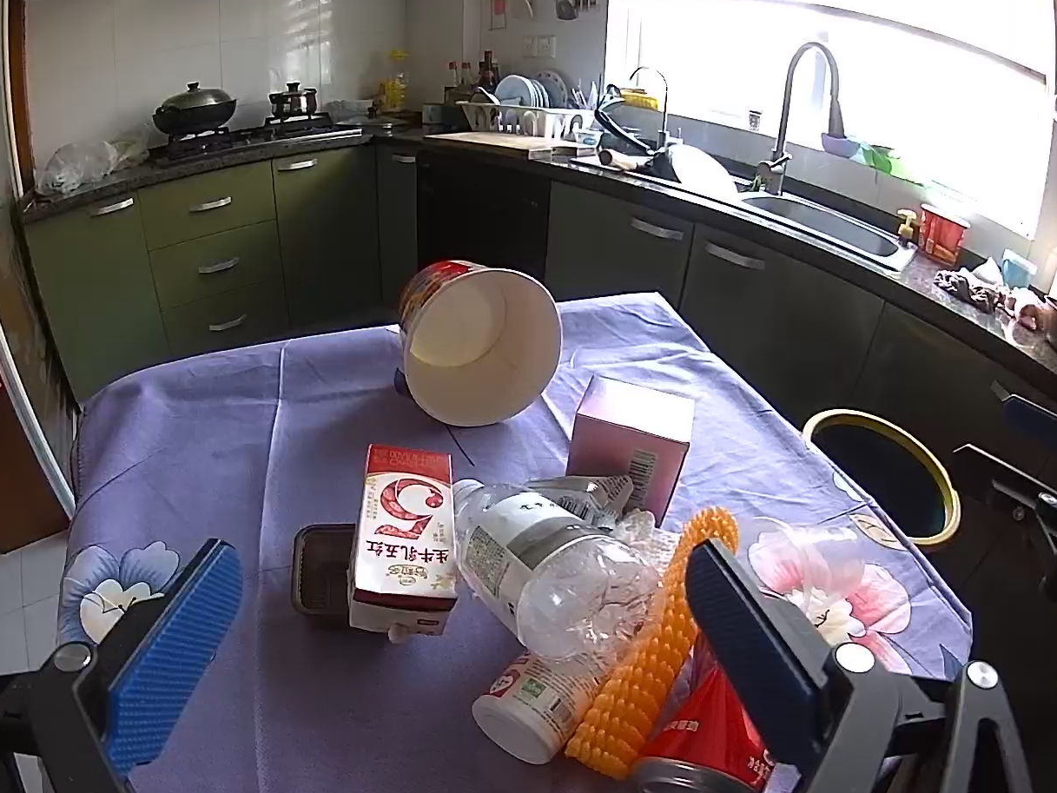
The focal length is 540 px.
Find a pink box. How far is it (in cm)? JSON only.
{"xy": [629, 437], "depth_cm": 32.7}
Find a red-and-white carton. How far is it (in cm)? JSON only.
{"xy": [403, 537], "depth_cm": 27.5}
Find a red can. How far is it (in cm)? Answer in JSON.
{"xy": [703, 750], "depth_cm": 16.6}
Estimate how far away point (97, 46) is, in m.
1.33
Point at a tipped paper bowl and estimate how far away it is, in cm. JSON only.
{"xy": [481, 346], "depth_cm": 45.6}
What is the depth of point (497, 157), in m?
1.28
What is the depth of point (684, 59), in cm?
135.7
